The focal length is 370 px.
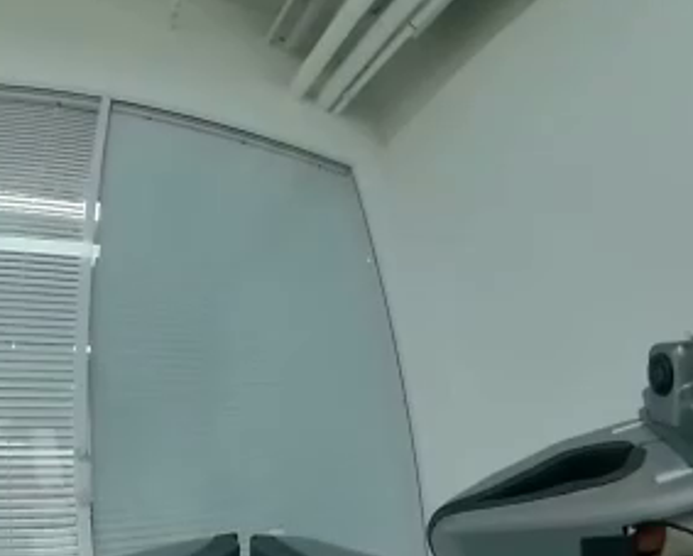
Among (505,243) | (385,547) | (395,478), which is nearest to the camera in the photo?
(385,547)

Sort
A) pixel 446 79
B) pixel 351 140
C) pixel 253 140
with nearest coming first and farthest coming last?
1. pixel 253 140
2. pixel 446 79
3. pixel 351 140

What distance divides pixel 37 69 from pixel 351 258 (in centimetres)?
151.6

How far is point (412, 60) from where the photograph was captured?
2103 millimetres

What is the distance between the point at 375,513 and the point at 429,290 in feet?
2.949

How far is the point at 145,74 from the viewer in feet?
4.712

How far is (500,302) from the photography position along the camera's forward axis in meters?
1.360

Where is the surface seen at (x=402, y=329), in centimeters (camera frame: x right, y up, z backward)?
(24.0, -21.1, -159.0)

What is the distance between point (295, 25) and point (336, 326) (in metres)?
2.036

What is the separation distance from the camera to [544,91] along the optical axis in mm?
1453

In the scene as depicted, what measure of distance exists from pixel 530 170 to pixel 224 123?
1220 mm

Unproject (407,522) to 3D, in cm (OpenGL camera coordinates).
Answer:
(25.9, -84.3, -115.7)

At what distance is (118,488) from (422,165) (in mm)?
1794

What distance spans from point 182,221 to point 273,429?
0.750 m

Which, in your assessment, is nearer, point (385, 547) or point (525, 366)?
point (385, 547)

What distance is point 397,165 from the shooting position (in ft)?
6.450

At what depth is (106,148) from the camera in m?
1.134

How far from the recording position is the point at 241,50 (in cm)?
200.9

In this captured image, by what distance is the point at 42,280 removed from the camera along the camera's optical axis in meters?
0.780

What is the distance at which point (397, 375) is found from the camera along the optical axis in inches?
58.00

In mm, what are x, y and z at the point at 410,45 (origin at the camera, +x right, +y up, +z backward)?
(420, 1369, -2157)

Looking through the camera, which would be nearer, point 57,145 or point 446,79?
point 57,145

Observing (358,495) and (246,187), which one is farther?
(246,187)
